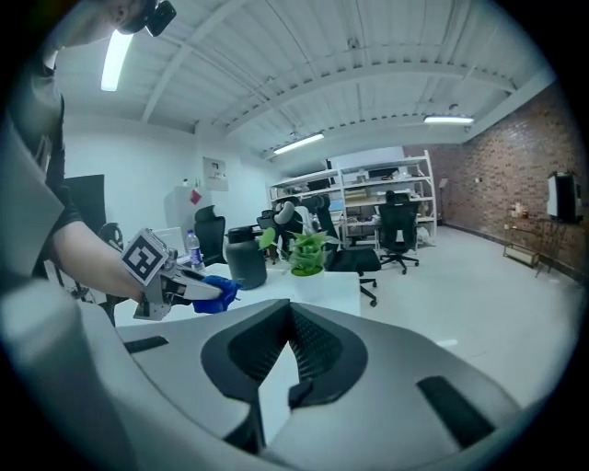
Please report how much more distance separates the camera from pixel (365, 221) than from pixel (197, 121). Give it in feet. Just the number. 3.3
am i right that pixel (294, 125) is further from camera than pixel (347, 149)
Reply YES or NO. NO
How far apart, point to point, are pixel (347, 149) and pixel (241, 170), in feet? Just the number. 9.2
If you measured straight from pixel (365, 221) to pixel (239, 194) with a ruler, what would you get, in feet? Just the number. 9.0
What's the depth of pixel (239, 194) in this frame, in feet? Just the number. 8.8
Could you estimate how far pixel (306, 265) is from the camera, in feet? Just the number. 1.2
